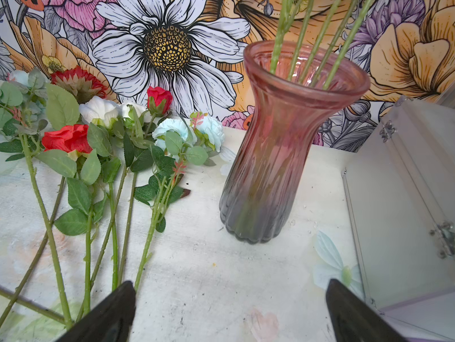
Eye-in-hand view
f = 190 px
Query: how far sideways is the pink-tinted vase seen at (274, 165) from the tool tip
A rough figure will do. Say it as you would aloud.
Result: Right by four centimetres.
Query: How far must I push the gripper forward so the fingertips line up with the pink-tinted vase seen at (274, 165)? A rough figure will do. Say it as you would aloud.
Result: Eleven centimetres.
